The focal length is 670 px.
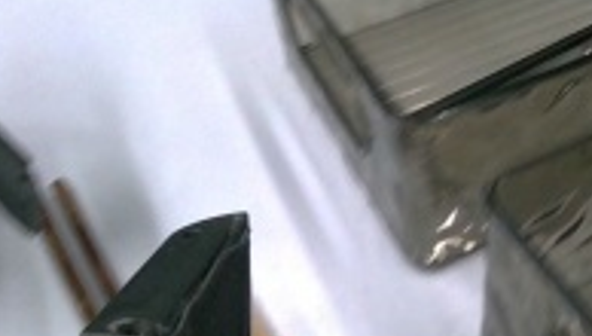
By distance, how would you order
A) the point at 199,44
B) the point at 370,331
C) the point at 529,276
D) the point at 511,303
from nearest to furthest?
the point at 529,276 < the point at 511,303 < the point at 370,331 < the point at 199,44

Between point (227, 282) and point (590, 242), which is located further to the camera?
point (590, 242)

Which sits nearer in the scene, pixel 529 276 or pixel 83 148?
pixel 529 276

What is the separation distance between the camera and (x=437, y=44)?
0.326m

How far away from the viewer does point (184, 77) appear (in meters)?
0.345

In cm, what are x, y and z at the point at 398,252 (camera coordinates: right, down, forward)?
(3.9, 3.2, 24.7)

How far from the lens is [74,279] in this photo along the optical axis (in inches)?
10.47

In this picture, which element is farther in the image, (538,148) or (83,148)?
(83,148)

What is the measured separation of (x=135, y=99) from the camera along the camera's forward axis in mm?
338

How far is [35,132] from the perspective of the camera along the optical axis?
33.4 centimetres

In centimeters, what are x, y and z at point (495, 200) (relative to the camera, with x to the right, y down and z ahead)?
(4.9, 0.8, 15.8)

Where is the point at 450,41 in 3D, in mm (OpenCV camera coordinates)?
(77, -62, 325)

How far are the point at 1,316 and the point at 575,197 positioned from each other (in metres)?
0.211

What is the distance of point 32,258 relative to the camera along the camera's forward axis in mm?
279

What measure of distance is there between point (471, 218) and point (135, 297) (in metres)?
0.165

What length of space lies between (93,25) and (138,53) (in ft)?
0.144

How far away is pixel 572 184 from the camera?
0.585 feet

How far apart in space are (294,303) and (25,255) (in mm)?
115

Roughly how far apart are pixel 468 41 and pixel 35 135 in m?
0.213

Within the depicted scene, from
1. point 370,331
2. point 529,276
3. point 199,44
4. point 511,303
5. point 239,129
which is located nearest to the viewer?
point 529,276

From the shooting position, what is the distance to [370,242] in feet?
0.829

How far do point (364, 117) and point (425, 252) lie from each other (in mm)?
52

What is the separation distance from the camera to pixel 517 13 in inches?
13.02
